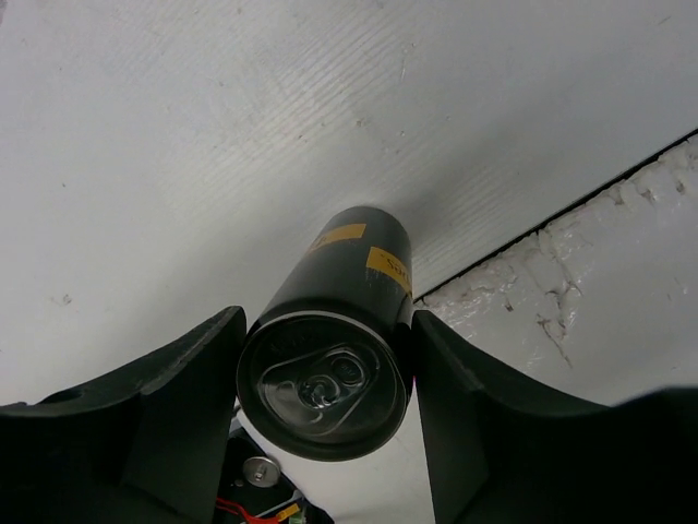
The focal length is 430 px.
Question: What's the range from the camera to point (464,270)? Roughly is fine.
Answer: 10 inches

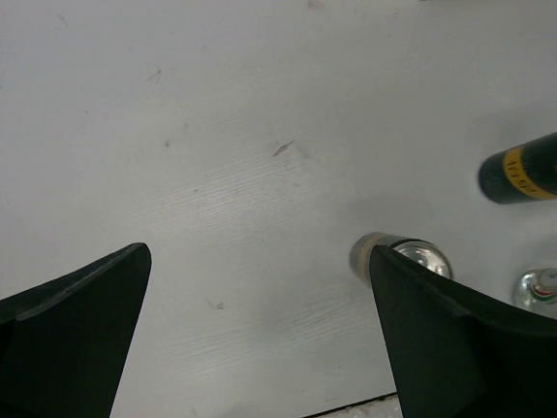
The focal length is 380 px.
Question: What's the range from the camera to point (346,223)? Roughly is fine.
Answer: 16 inches

